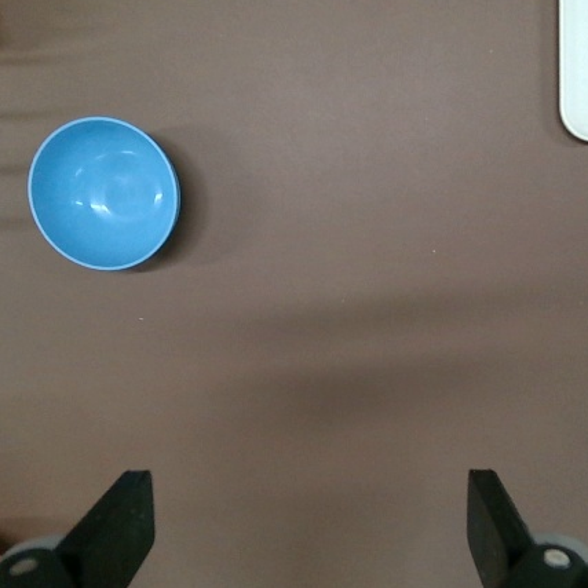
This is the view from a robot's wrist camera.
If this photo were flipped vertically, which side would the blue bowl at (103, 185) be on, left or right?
left
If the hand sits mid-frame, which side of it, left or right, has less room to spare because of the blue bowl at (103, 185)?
left
